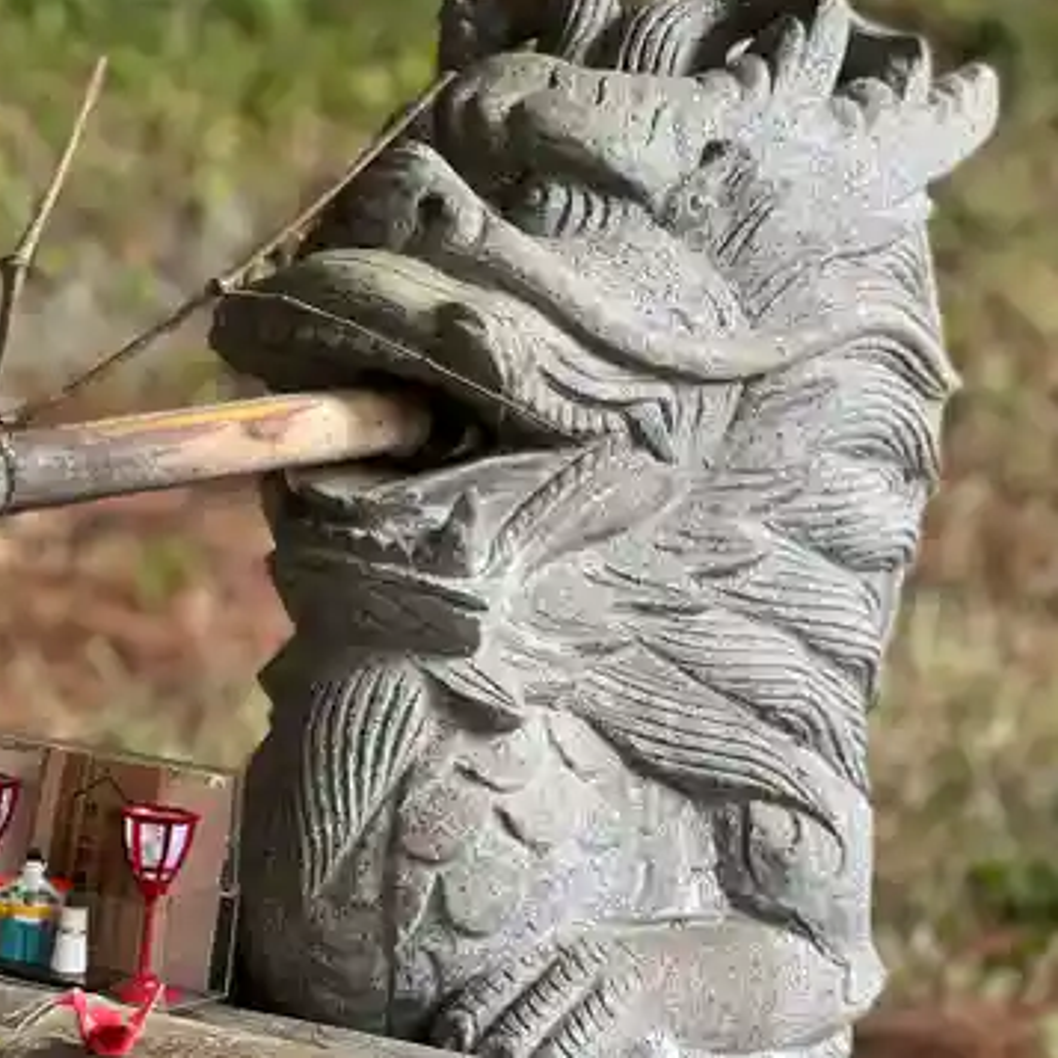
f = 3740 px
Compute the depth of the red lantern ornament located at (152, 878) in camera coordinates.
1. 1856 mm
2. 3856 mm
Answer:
1.
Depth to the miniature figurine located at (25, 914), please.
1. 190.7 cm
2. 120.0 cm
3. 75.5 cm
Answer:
1.
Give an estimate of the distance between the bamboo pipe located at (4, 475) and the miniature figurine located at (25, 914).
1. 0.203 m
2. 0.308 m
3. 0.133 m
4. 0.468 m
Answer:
2.
